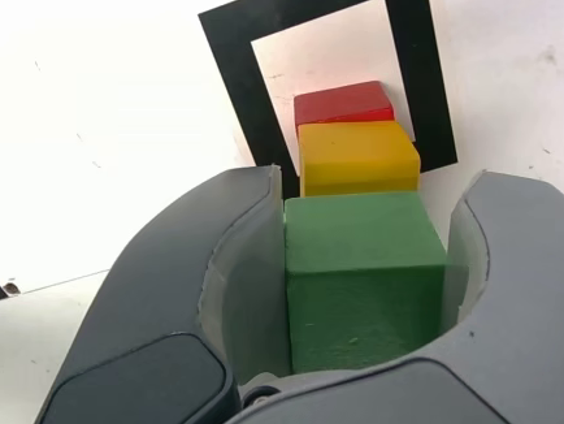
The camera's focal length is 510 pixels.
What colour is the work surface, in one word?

White

which of pixel (46, 363) and pixel (47, 96) does the camera see from farther away

Pixel (46, 363).

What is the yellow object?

It is a plain, cube-shaped block.

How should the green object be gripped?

Close the fingers evenly on its two opposite flat sides, then lift it straight up.

From the camera, how far is pixel (204, 53)? Measure in centimeters.

23.1 centimetres.

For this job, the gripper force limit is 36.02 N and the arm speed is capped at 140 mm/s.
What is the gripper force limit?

The gripper force limit is 36.02 N.

Out of the yellow cube at (356, 158) and the red cube at (343, 104), which is closer in?

The yellow cube.

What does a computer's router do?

A router passes data between networks, such as a home network and the internet.

At what distance from the camera does pixel (170, 102) appear? Measure in centimeters.

24.2 centimetres.

